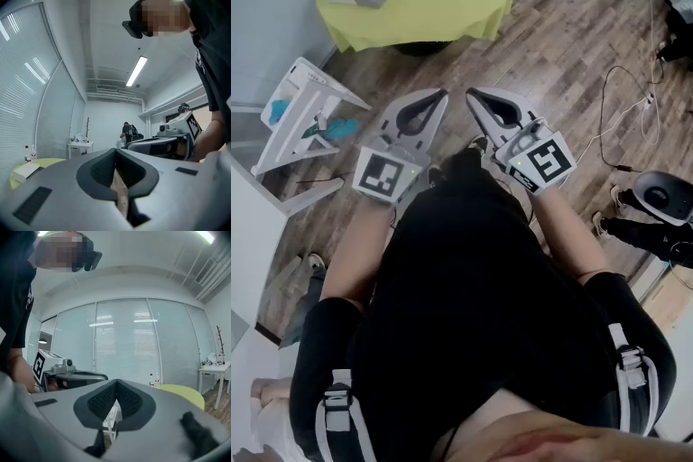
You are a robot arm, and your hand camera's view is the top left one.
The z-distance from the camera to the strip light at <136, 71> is 6 ft.
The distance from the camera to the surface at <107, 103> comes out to 12 ft.
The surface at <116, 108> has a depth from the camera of 12 ft.
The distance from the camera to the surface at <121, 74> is 9 ft.
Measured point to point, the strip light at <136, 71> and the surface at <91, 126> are 10 ft apart.
